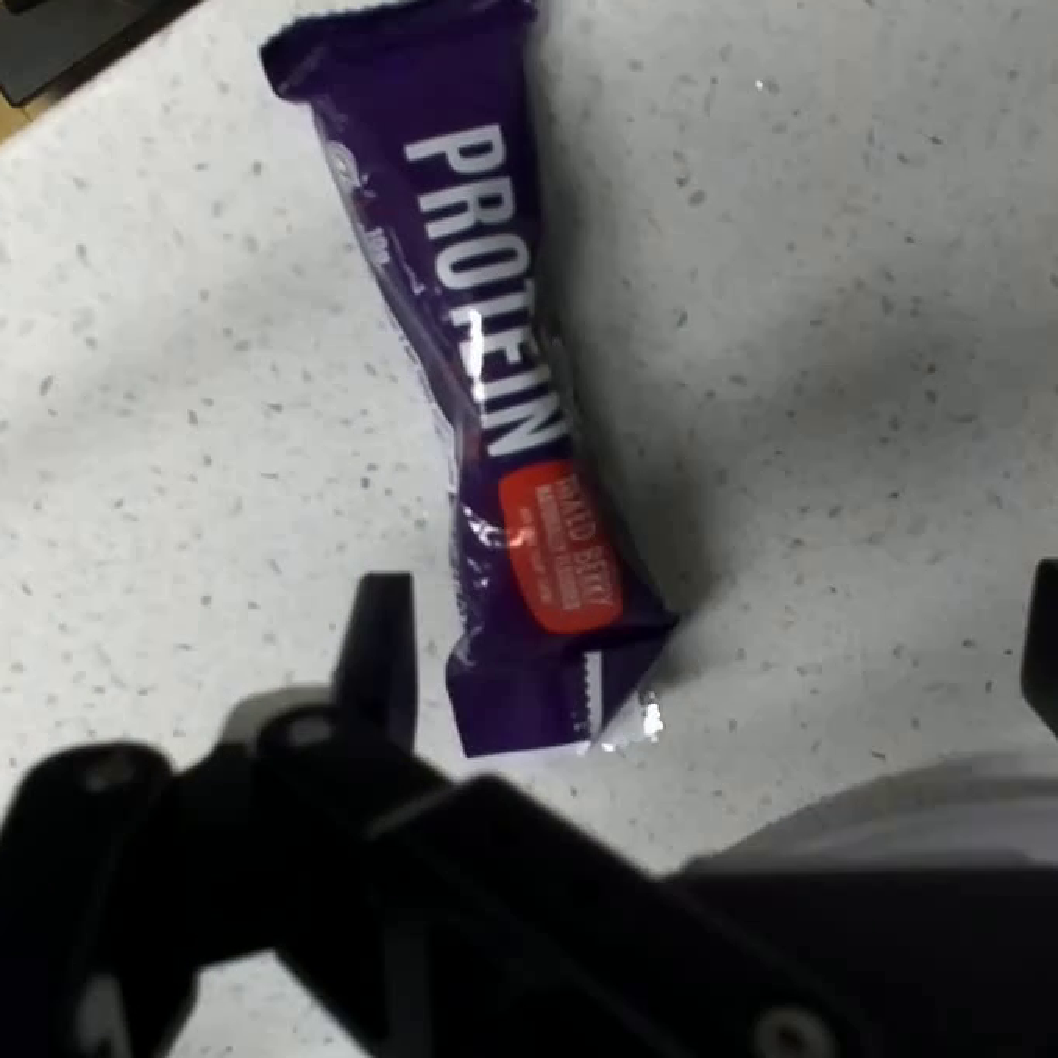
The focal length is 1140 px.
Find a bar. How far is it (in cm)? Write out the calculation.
Pixel: (473, 294)
Endpoints: (394, 4), (603, 736)
Size in pixels = sqrt((603 - 394)^2 + (736 - 4)^2) = 761 px
Real size ≈ 14.2 cm
Distance = focal length * real size / size in pixels = 1140 * 14.2 / 761 = 21.3 cm
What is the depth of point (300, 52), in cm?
19.5
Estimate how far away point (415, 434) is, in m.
0.23
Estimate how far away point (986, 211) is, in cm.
22.7
